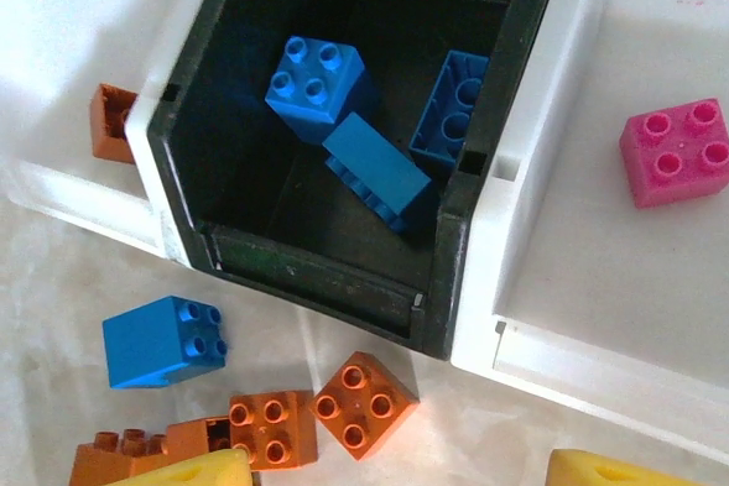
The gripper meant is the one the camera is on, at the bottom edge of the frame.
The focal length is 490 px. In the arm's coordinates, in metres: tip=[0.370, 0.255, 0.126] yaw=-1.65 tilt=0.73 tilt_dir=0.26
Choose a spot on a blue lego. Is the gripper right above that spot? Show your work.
Blue lego: at (166, 341)
Where the gripper would land: (474, 436)
Gap right in the picture ≈ -0.126 m
Gap up in the picture ≈ 0.039 m
Picture right, in the arm's axes = (cos(yaw), sin(yaw)) = (cos(-1.65), sin(-1.65)) = (-0.079, -0.997)
Picture up, in the arm's axes = (-sin(yaw), cos(yaw)) = (0.997, -0.079)
Move = gap right * picture right + gap up * picture up = -0.126 * (-0.079, -0.997) + 0.039 * (0.997, -0.079) = (0.049, 0.123) m
Goal = tip + move = (0.370, 0.255) + (0.049, 0.123) = (0.419, 0.378) m
Length of the move = sqrt(0.049^2 + 0.123^2) = 0.132 m
Lined up (within 0.02 m)? 0.132 >= 0.02, so no
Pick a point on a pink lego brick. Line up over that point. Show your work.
Pink lego brick: at (677, 155)
Where the gripper would land: (474, 436)
Gap right in the picture ≈ 0.080 m
Gap up in the picture ≈ 0.100 m
Picture right, in the arm's axes = (cos(yaw), sin(yaw)) = (cos(-1.65), sin(-1.65)) = (-0.079, -0.997)
Picture up, in the arm's axes = (-sin(yaw), cos(yaw)) = (0.997, -0.079)
Move = gap right * picture right + gap up * picture up = 0.080 * (-0.079, -0.997) + 0.100 * (0.997, -0.079) = (0.093, -0.088) m
Goal = tip + move = (0.370, 0.255) + (0.093, -0.088) = (0.463, 0.167) m
Length of the move = sqrt(0.093^2 + (-0.088)^2) = 0.128 m
Lined up before moving (within 0.02 m)? 0.128 >= 0.02, so no
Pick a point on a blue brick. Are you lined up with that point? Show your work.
Blue brick: at (438, 137)
Where the gripper would land: (474, 436)
Gap right in the picture ≈ -0.008 m
Gap up in the picture ≈ 0.122 m
Picture right, in the arm's axes = (cos(yaw), sin(yaw)) = (cos(-1.65), sin(-1.65)) = (-0.079, -0.997)
Picture up, in the arm's axes = (-sin(yaw), cos(yaw)) = (0.997, -0.079)
Move = gap right * picture right + gap up * picture up = -0.008 * (-0.079, -0.997) + 0.122 * (0.997, -0.079) = (0.122, -0.002) m
Goal = tip + move = (0.370, 0.255) + (0.122, -0.002) = (0.492, 0.253) m
Length of the move = sqrt(0.122^2 + (-0.002)^2) = 0.122 m
Lined up (within 0.02 m)? 0.122 >= 0.02, so no
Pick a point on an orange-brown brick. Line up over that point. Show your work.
Orange-brown brick: at (364, 402)
Where the gripper would land: (474, 436)
Gap right in the picture ≈ -0.040 m
Gap up in the picture ≈ 0.014 m
Picture right, in the arm's axes = (cos(yaw), sin(yaw)) = (cos(-1.65), sin(-1.65)) = (-0.079, -0.997)
Picture up, in the arm's axes = (-sin(yaw), cos(yaw)) = (0.997, -0.079)
Move = gap right * picture right + gap up * picture up = -0.040 * (-0.079, -0.997) + 0.014 * (0.997, -0.079) = (0.017, 0.039) m
Goal = tip + move = (0.370, 0.255) + (0.017, 0.039) = (0.387, 0.294) m
Length of the move = sqrt(0.017^2 + 0.039^2) = 0.043 m
Lined up before moving (within 0.02 m)? 0.043 >= 0.02, so no
